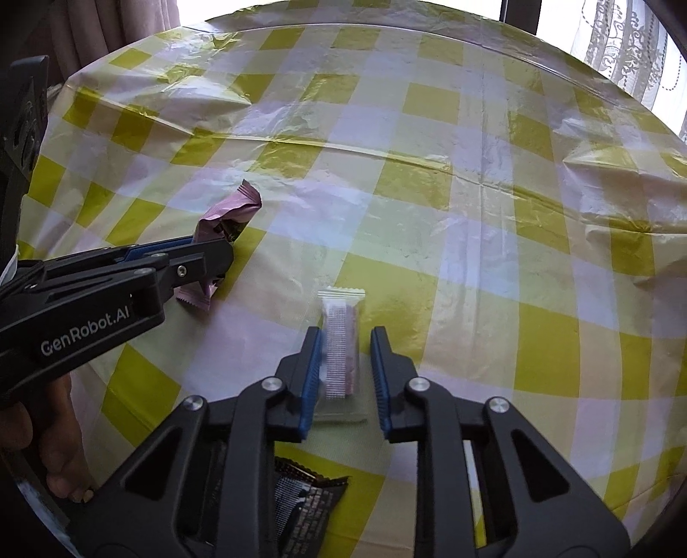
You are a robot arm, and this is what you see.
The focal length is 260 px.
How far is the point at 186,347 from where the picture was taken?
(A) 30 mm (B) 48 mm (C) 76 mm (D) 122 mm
(D)
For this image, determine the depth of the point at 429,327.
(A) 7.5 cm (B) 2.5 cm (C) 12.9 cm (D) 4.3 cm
(C)
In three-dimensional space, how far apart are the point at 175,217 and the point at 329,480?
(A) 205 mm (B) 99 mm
(A)
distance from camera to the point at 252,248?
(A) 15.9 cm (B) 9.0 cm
(A)
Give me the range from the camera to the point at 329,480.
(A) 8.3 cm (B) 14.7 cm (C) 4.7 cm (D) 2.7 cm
(A)
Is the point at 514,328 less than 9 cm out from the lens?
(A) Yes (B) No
(B)
